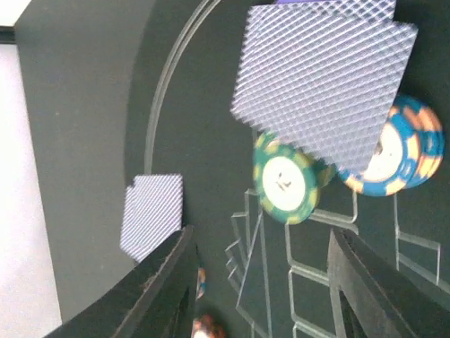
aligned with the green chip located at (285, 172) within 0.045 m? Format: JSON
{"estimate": true}

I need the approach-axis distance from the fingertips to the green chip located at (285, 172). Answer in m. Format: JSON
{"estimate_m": 0.074}

